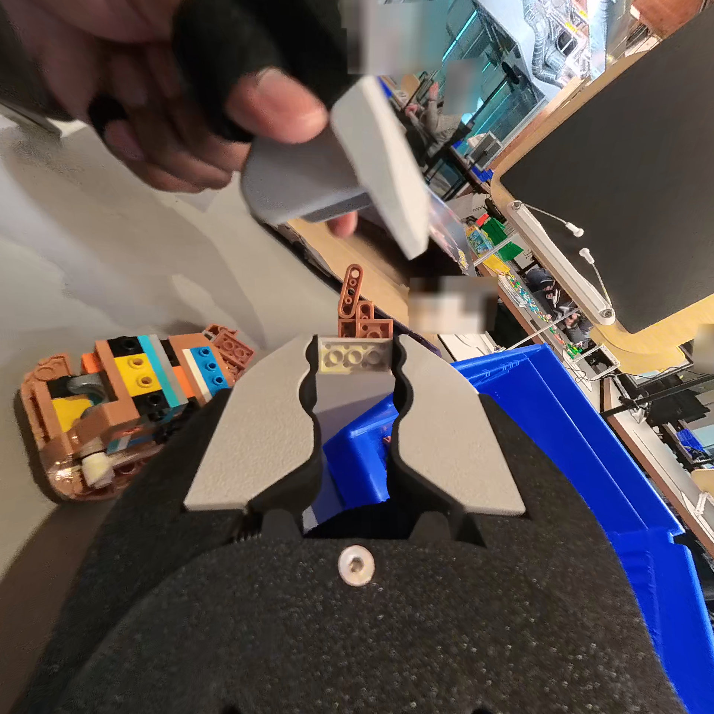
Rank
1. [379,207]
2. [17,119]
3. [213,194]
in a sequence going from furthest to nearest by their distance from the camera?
[213,194] > [17,119] > [379,207]

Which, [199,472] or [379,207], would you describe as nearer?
[199,472]

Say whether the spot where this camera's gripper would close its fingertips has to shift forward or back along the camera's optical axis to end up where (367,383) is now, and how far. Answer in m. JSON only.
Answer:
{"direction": "forward", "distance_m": 0.128}

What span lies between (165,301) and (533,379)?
1.217 feet

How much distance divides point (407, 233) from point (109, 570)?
0.387 ft

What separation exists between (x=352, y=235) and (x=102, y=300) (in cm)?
31.2

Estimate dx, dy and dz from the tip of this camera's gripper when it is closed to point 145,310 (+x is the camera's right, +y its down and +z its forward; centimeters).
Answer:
(-12.7, -1.9, 3.6)

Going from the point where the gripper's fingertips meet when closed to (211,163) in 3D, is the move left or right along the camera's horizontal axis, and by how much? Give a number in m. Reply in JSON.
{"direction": "left", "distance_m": 0.063}

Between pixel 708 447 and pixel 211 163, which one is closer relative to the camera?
pixel 211 163

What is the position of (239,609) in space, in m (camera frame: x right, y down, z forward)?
(-0.017, 0.038, 0.045)

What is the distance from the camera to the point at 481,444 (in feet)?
0.25

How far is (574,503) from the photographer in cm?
6.4

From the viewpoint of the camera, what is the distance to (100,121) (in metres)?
0.13

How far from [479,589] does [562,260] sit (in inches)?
18.62

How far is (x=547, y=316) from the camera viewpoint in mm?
1903

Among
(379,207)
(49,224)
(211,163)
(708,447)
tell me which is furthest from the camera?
(708,447)

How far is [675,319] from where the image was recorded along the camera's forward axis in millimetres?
369

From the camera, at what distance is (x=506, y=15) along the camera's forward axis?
15.530 ft

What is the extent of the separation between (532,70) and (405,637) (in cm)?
744.8

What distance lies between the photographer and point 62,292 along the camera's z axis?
157 mm

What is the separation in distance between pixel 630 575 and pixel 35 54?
1.563 ft

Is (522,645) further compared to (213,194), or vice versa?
(213,194)

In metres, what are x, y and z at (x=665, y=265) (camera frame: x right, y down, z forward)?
(0.381, -0.113, 0.370)

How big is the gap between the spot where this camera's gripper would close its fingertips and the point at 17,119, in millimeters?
265

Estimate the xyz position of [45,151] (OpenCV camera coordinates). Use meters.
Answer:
(-0.202, -0.133, 0.194)

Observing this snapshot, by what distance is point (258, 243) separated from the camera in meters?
0.28

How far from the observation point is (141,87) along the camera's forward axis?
4.51 inches
